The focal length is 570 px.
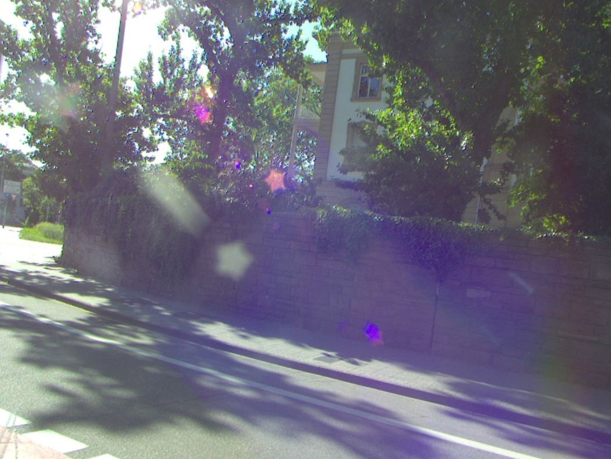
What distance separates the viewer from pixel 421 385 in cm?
816

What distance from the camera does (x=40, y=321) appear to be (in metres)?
9.82

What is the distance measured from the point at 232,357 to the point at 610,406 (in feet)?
18.7

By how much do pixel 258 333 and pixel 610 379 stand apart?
6.23 metres

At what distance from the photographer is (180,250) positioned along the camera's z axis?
1413 cm

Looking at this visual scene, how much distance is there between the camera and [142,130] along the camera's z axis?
2990 centimetres

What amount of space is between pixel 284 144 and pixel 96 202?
28811mm

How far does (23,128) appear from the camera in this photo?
1094 inches

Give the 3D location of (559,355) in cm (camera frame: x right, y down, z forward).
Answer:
(438, 209, 977)

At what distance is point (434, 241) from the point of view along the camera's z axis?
429 inches

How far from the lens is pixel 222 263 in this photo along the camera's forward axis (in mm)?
13778

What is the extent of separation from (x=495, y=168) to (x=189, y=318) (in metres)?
24.1

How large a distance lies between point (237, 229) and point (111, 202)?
227 inches

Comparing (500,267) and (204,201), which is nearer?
(500,267)

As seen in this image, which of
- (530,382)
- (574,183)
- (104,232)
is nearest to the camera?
(530,382)

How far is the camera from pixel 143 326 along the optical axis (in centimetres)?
1098

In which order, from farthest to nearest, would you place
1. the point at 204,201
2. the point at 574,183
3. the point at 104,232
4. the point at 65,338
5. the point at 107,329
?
1. the point at 104,232
2. the point at 204,201
3. the point at 574,183
4. the point at 107,329
5. the point at 65,338

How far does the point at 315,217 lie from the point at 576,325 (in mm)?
5461

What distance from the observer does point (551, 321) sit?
9882 millimetres

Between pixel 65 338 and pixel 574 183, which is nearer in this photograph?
pixel 65 338

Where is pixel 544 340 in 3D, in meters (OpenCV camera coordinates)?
(4.17, 1.87, 9.92)

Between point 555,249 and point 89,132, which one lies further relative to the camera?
point 89,132

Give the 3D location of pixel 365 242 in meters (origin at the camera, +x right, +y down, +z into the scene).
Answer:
(1.21, 0.27, 11.61)
